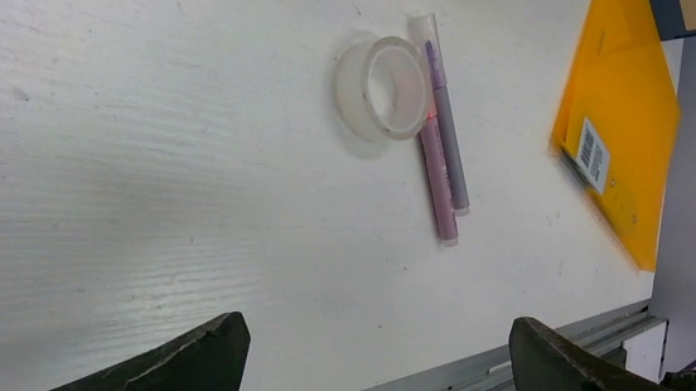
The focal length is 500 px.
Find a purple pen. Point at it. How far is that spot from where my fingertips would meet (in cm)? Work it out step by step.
Where the fingertips would meet: pixel (376, 324), depth: about 14.9 cm
Purple pen: pixel (424, 27), depth: about 27.6 cm
Forward = object depth - fingertip depth = 27.6 - 14.9 = 12.7 cm
Right of the fingertips: about 2.2 cm
Down from the fingertips: about -15.2 cm
Total distance = sqrt(forward^2 + right^2 + down^2) = sqrt(12.7^2 + 2.2^2 + (-15.2)^2) = 19.9 cm
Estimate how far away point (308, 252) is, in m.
0.241
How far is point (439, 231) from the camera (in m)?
0.311
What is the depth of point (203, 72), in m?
0.191
